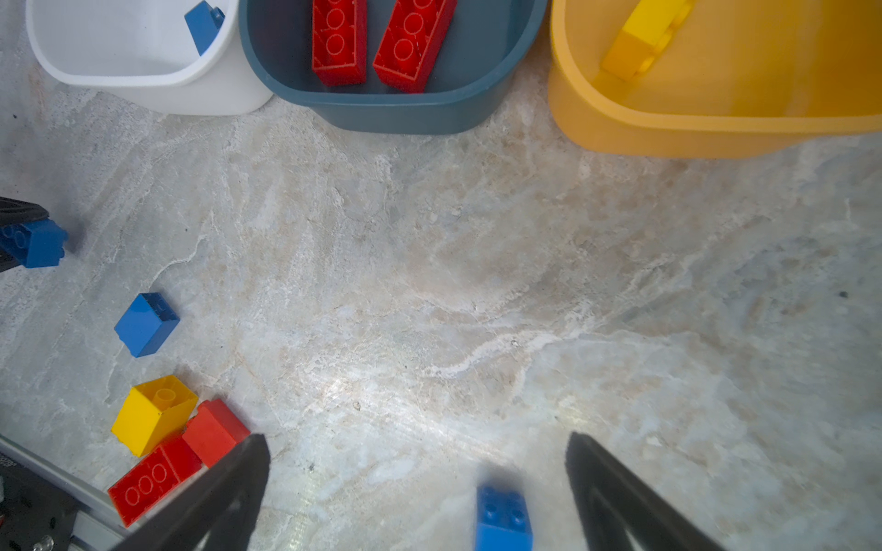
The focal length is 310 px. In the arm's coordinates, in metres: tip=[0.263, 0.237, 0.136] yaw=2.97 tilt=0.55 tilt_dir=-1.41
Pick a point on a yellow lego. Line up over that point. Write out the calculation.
Yellow lego: at (640, 38)
Going straight down, the gripper lands at: (450, 361)
Error right in the picture ≈ 0.104 m
Error up in the picture ≈ 0.169 m
Picture right, in the arm's axes = (cos(yaw), sin(yaw)) = (cos(2.97), sin(2.97)) = (-0.985, 0.171)
Picture up, in the arm's axes = (-sin(yaw), cos(yaw)) = (-0.171, -0.985)
Move = error right × picture right + error up × picture up = 0.104 × (-0.985, 0.171) + 0.169 × (-0.171, -0.985) = (-0.131, -0.149) m
Target = tip + move = (0.263, 0.237) + (-0.131, -0.149) = (0.132, 0.088) m
Distance to move = √((-0.131)² + (-0.149)²) = 0.198 m
Lined up already (within 0.02 m)? 0.198 ≥ 0.02, so no
